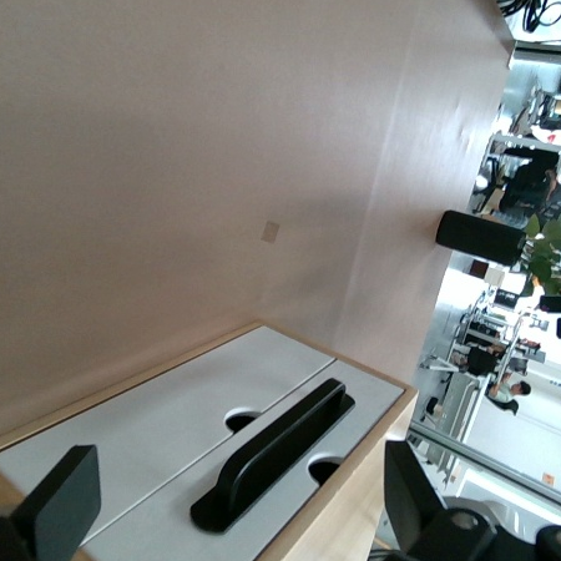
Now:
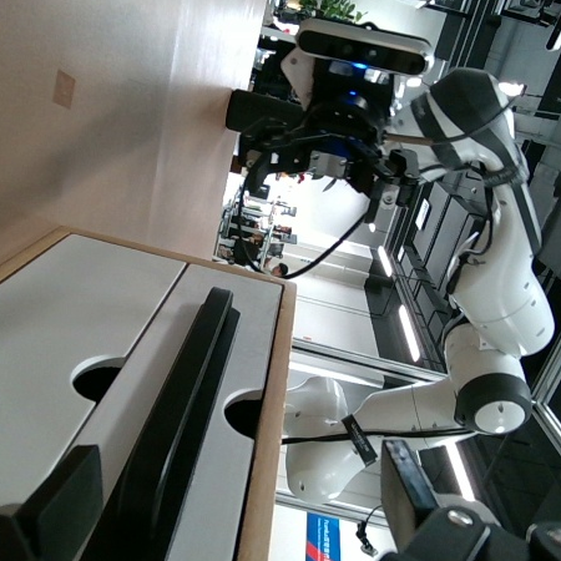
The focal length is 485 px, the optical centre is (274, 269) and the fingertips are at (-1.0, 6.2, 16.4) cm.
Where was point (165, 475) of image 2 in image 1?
[241, 476]
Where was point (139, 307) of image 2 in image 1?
[285, 382]
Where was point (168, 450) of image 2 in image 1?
[247, 462]
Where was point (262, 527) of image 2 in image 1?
[296, 532]
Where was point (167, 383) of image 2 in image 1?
[267, 428]
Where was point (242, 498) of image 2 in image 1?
[293, 513]
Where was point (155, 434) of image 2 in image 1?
[244, 451]
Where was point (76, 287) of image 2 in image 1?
[253, 361]
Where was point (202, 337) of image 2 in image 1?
[302, 408]
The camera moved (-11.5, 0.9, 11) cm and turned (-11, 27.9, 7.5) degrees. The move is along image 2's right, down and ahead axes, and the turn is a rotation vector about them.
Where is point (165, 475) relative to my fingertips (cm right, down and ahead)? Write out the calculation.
Match in image 1: (241, 476)
Lens distortion: small
With the camera's turn undone = (241, 476) rotated by (11, -27.9, -7.5) degrees = (11, 413)
Disparity in x = 11 - 165 = -154 px
Pixels from centre = 11 - 274 = -263 px
Depth = (focal length * move right - pixels from centre * move ahead) / disparity = (485 * (-11.5) - (-263) * 11) / (-154) = (-5577.5 - (-2893)) / (-154) = -2684.5 / (-154) = 17.4 cm
Right of the camera = (x - centre x) * depth / focal length = (165 - 274) * 17.4 / 485 = -3.9 cm
Down from the camera = (y - centre y) * depth / focal length = (475 - 269) * 17.4 / 485 = 7.4 cm
Offset = (right, down, depth) - fingertips = (-3.9, 7.4, 17.4) - (-1.0, 6.2, 16.4) = (-2.9, 1.2, 1.0) cm
Would the fingertips close on that exact spot? maybe
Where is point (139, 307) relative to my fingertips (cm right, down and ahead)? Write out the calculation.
Match in image 1: (285, 382)
Lens distortion: small
With the camera's turn undone = (285, 382) rotated by (11, -27.9, -7.5) degrees = (45, 306)
Disparity in x = 45 - 139 = -94 px
Pixels from centre = 45 - 274 = -229 px
Depth = (focal length * move right - pixels from centre * move ahead) / disparity = (485 * (-11.5) - (-229) * 11) / (-94) = (-5577.5 - (-2519)) / (-94) = -3058.5 / (-94) = 32.5 cm
Right of the camera = (x - centre x) * depth / focal length = (139 - 274) * 32.5 / 485 = -9.0 cm
Down from the camera = (y - centre y) * depth / focal length = (307 - 269) * 32.5 / 485 = 2.5 cm
Offset = (right, down, depth) - fingertips = (-9.0, 2.5, 32.5) - (-1.0, 6.2, 16.4) = (-8.0, -3.7, 16.1) cm
Would the fingertips close on that exact spot? no
